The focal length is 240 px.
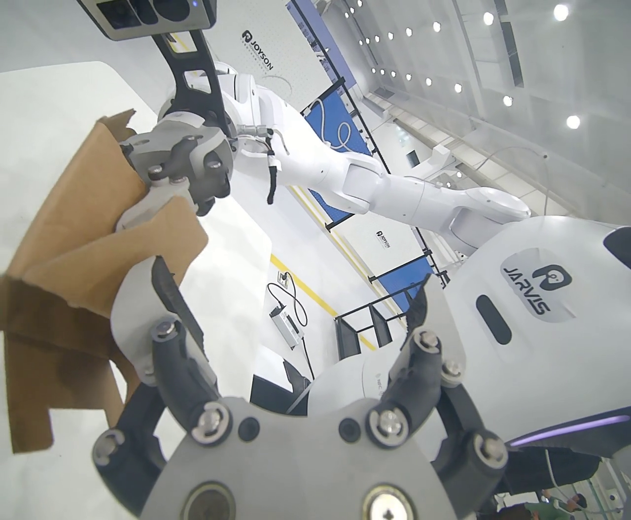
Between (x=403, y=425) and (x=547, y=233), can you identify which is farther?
(x=547, y=233)

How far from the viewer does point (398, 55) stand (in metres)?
4.857

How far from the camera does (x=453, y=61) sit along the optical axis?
391.5 centimetres

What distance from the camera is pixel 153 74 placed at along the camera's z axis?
1.701 m

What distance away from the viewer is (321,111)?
260.6 cm

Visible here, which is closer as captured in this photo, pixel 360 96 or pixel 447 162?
pixel 447 162

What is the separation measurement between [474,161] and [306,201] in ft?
12.528

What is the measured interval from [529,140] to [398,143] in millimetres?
2358

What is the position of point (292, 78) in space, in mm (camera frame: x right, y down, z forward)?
(-95, -1955, 2409)

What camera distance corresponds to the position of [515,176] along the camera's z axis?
3.972 meters

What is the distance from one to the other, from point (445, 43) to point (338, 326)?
518.9 centimetres

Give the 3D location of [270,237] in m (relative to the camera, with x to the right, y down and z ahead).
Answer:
(-0.270, -0.236, 2.075)

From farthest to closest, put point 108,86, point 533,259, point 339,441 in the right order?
point 108,86, point 533,259, point 339,441

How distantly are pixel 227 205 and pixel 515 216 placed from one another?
2.076 ft

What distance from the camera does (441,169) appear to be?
4.940 metres

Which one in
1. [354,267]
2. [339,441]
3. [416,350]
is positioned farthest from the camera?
[354,267]

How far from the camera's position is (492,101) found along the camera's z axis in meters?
3.745

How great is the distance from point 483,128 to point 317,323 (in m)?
5.052

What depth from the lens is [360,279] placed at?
367.3cm

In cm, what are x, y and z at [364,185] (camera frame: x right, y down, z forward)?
(10.6, -13.3, 39.7)

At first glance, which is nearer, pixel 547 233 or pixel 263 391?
pixel 547 233

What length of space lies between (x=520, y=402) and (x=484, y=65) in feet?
17.444

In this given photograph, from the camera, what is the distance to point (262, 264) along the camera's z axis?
664 millimetres
